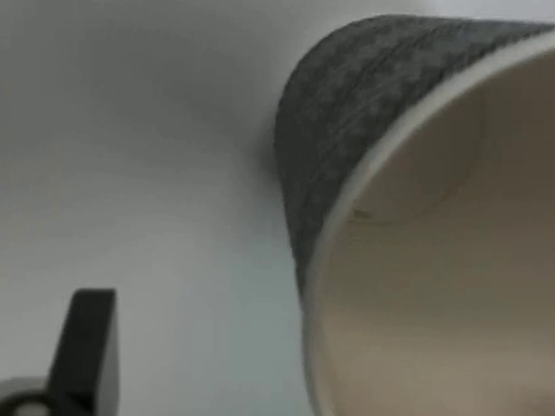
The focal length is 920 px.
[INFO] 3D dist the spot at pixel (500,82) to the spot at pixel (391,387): 106 mm.
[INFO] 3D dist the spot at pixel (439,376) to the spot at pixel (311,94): 69 mm.
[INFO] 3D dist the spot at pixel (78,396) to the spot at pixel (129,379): 166 mm.
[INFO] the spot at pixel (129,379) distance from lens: 286 mm.
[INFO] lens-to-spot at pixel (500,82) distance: 264 mm.
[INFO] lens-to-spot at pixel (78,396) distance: 123 mm.
